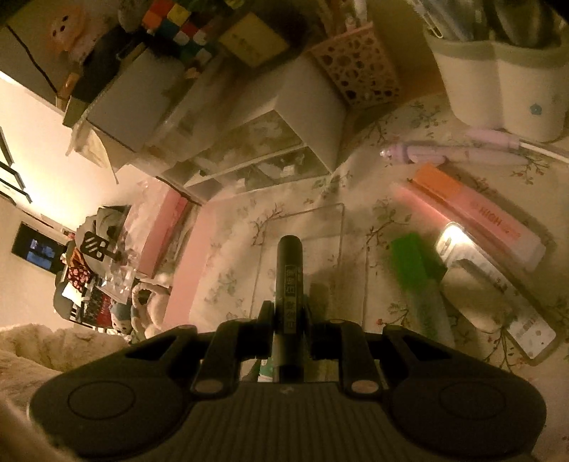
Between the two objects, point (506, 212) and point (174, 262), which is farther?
point (174, 262)

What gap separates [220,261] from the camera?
1.026 ft

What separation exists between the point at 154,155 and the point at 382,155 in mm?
243

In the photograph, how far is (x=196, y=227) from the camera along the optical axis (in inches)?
15.61

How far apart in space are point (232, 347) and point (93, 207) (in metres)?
1.457

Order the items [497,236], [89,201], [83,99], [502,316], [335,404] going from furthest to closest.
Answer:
[89,201] > [83,99] > [497,236] > [502,316] > [335,404]

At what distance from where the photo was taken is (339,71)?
233mm

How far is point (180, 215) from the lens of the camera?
587 mm

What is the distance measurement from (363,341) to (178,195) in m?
0.597

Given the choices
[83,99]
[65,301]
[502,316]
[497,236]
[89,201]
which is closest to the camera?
[502,316]

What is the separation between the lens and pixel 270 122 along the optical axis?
8.14 inches

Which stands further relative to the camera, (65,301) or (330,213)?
(65,301)

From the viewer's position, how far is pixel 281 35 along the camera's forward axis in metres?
0.194

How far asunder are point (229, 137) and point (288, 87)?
7.4 cm

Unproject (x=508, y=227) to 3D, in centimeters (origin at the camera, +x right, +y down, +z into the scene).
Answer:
(14.6, -1.3, 12.9)

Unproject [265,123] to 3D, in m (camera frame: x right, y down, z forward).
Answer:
(-0.018, -0.106, 0.209)

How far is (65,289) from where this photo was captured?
206.2 centimetres

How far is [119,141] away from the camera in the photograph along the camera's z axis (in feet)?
0.680

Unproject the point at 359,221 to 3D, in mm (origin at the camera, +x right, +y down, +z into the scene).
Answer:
(62, -22, 219)

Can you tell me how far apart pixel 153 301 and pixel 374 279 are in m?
0.632

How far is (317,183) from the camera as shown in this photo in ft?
0.868

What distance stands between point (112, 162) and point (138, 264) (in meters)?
0.341

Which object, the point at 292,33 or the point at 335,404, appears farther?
the point at 292,33
